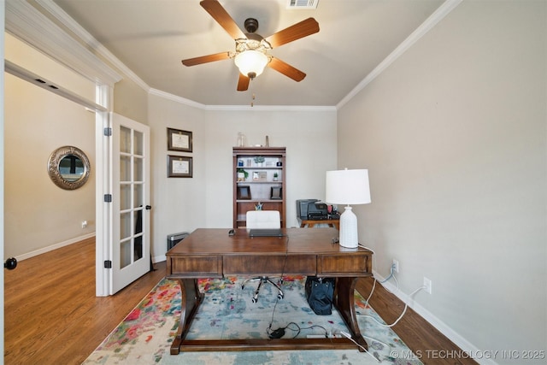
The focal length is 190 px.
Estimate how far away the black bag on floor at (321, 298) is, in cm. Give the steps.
Opposite edges: (319, 277), (319, 315)
Real size ~ 35.1 cm
Size in pixels = 315 - 277 = 38 px
Depth = focal length * real size / size in pixels = 190 * 35.1 / 38 = 175.5 cm
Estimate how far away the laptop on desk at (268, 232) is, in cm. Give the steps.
Opposite edges: (248, 233), (283, 232)
Real size ~ 31.6 cm
Size in pixels = sqrt((283 - 248)**2 + (233 - 232)**2) = 35 px
Depth = focal length * real size / size in pixels = 190 * 31.6 / 35 = 171.5 cm
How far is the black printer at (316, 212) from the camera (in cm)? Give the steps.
Opposite edges: (307, 210), (328, 210)
Real size ~ 32.8 cm
Size in pixels = 328 - 307 = 21 px
Depth = focal length * real size / size in pixels = 190 * 32.8 / 21 = 296.8 cm
